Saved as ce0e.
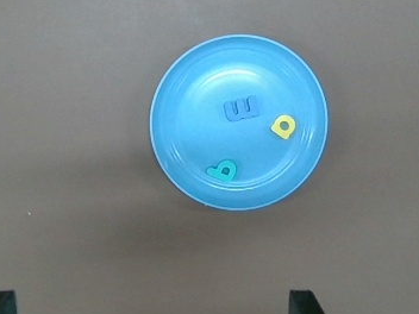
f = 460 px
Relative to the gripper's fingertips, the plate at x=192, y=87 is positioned 2.0 centimetres right, 7.5 centimetres up and 36.8 centimetres forward.
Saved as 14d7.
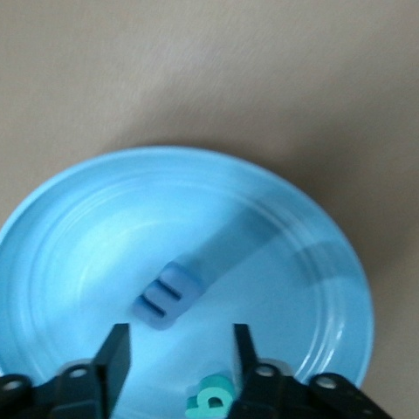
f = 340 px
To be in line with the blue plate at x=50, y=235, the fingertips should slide 6.7 centimetres left.
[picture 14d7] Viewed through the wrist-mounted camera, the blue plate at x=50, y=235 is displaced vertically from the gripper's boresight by 5.0 centimetres up.
